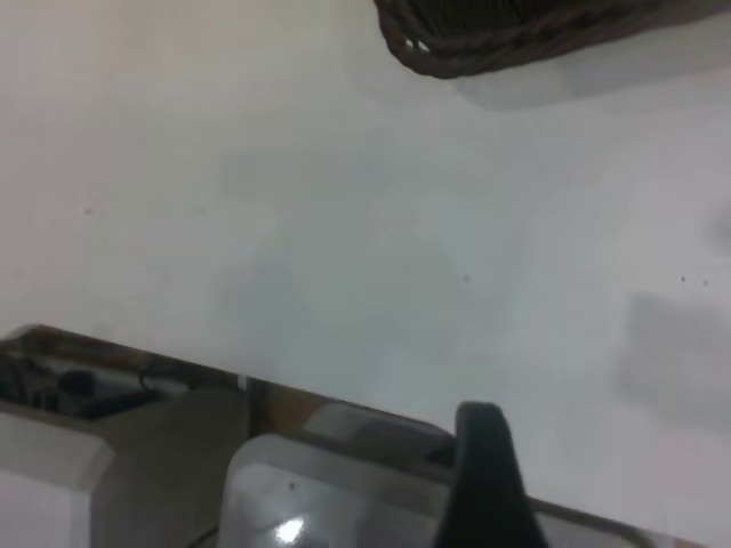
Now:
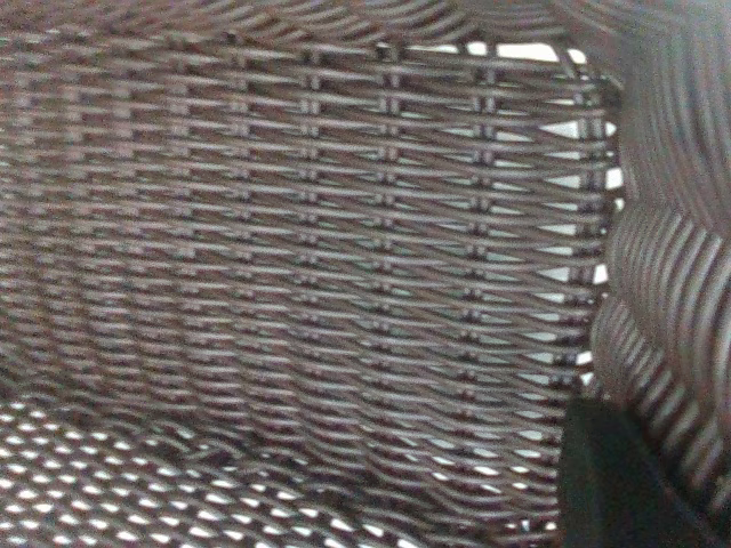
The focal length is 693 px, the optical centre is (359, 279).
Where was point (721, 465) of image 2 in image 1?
on the gripper
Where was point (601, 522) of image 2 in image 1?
on the gripper
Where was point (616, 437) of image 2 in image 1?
on the gripper
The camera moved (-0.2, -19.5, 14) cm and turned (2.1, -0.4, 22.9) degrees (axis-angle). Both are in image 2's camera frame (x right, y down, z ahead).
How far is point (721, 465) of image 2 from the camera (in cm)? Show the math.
In image 1: it moves with the camera, so can't triangulate
Depth by eye ≈ 10.8 cm
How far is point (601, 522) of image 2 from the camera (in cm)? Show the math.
In image 1: it moves with the camera, so can't triangulate
Depth by eye ≈ 8.8 cm
